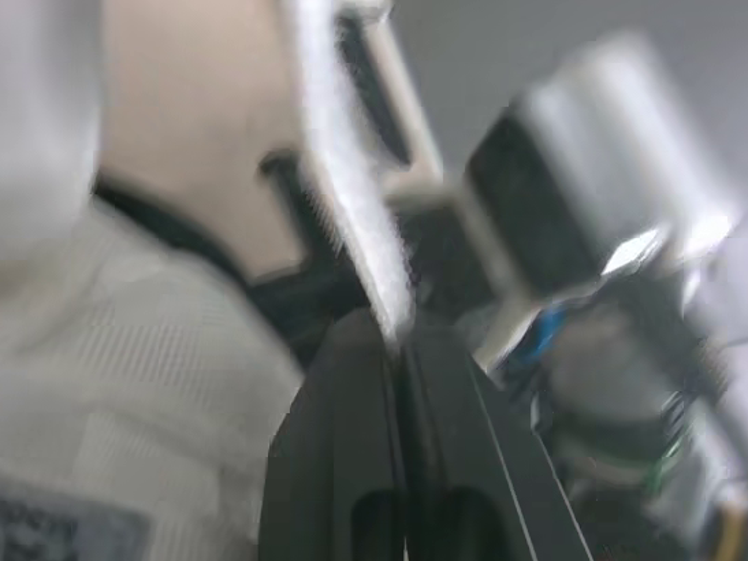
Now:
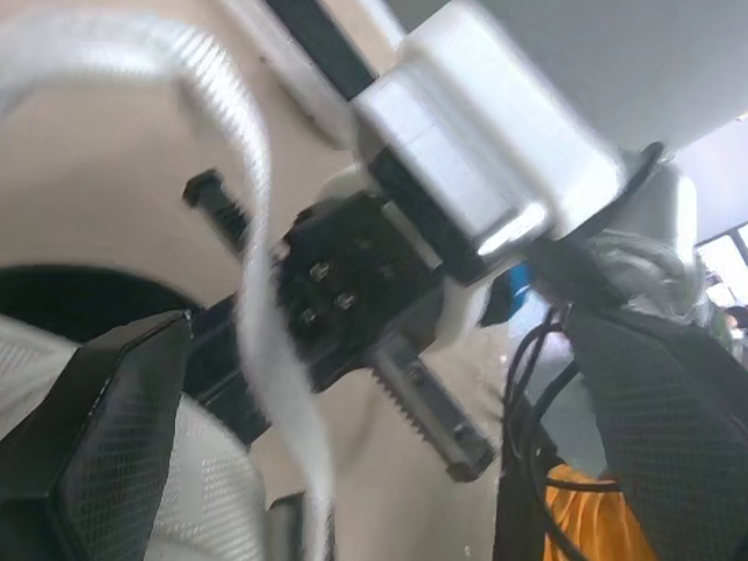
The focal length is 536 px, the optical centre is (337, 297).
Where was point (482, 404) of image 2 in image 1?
hidden
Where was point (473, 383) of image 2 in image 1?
hidden
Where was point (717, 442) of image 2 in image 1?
on the gripper
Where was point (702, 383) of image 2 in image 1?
on the gripper
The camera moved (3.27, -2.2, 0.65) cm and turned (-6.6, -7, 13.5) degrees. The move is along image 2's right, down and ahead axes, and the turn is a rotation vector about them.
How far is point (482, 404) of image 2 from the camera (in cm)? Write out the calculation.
Match in image 1: hidden, so can't triangulate
Estimated depth ≈ 34.3 cm
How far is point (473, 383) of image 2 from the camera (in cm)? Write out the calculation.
Match in image 1: hidden, so can't triangulate
Estimated depth ≈ 34.8 cm
